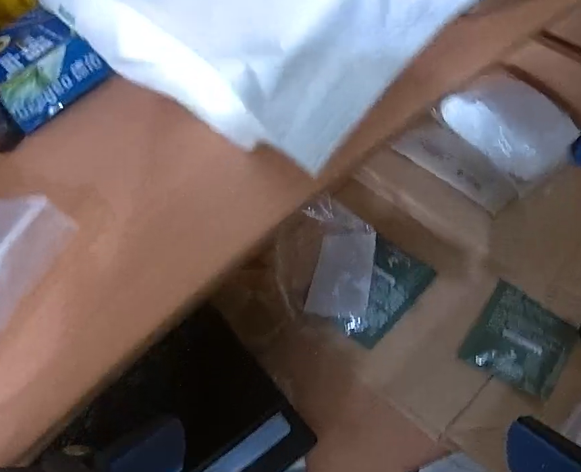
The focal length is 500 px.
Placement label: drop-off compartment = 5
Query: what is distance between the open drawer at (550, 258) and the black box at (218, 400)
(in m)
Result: 0.249 m
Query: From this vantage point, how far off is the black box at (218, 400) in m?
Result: 0.307 m
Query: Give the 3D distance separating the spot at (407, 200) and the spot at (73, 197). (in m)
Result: 0.296 m
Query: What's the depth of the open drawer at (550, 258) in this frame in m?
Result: 0.324 m
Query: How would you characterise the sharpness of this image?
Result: The image is somewhat blurred, and fine details are indistinct.
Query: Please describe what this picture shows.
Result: The picture shows, from above, a brown surface bearing a white sheet or bag and a blue packet, beside a lower drawer-like space containing dark green packets, clear plastic wrapping and a black object.
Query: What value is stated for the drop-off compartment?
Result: Compartment 5
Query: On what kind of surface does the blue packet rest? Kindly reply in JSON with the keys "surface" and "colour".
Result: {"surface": "flat, wood-like tabletop", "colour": "brown"}
